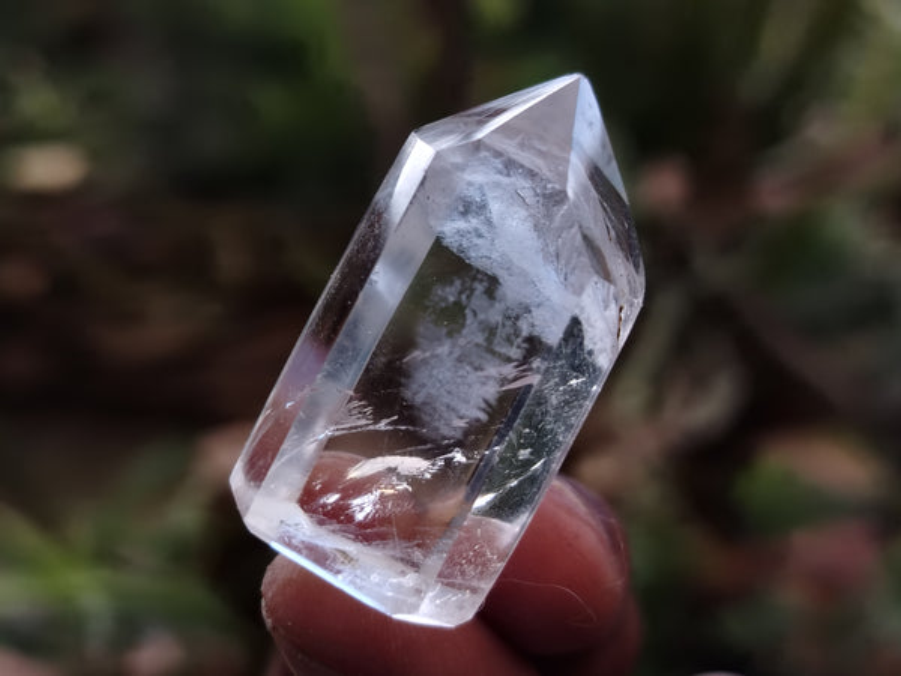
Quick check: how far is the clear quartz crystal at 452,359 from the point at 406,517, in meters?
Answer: 0.014 m
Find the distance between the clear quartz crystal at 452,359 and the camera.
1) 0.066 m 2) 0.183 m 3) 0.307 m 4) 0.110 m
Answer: 4)
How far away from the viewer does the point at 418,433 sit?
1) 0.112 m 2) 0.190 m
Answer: 1)
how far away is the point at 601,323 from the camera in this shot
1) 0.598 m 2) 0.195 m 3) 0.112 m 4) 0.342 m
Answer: 3)
